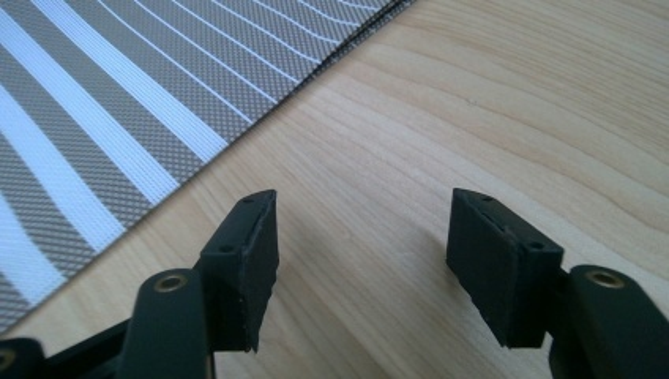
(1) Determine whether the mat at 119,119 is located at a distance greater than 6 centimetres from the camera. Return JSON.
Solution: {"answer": true}
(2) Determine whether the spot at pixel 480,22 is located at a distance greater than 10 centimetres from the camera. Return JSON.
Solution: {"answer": true}
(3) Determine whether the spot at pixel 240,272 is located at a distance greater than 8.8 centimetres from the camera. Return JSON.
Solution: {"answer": false}
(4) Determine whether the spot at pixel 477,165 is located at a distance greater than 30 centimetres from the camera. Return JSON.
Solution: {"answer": false}
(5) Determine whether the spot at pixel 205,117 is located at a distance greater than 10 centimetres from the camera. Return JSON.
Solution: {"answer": true}
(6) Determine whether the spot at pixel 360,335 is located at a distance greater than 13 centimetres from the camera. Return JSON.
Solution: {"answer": false}
